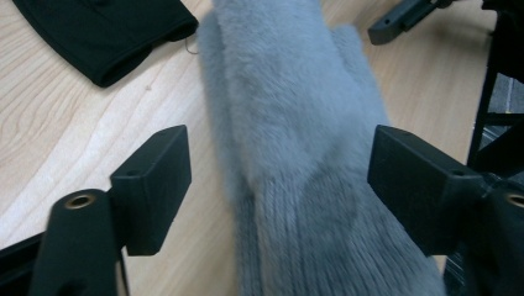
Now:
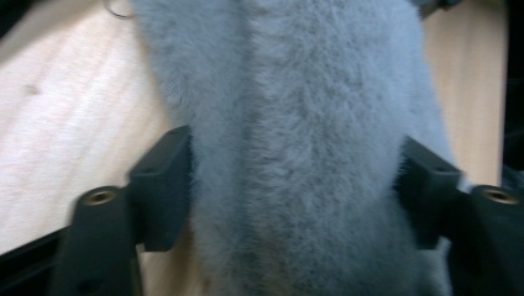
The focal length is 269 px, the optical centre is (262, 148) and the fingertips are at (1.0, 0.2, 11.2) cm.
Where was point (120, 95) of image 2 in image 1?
[188, 93]
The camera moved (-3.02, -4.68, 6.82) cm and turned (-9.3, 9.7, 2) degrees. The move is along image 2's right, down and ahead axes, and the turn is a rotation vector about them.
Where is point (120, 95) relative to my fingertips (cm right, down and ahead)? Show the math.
In image 1: (188, 93)
Lens distortion: small
Without the rotation = (188, 93) rotated by (9.3, -9.7, -2) degrees = (128, 44)
Disparity in y = 44 - 95 = -51 px
Pixels from centre = 44 - 148 = -104 px
Depth = (focal length * move down - pixels from centre * move ahead) / disparity = (269 * (-4.68) - (-104) * 6.82) / (-51) = (-1258.92 - (-709.28)) / (-51) = -549.64 / (-51) = 10.8 cm
Right of the camera = (x - centre x) * depth / focal length = (120 - 262) * 10.8 / 269 = -5.7 cm
Down from the camera = (y - centre y) * depth / focal length = (95 - 148) * 10.8 / 269 = -2.1 cm
Offset = (right, down, depth) - fingertips = (-5.7, -2.1, 10.8) - (1.0, 0.2, 11.2) = (-6.7, -2.3, -0.4) cm
Is that point where the fingertips would close? no
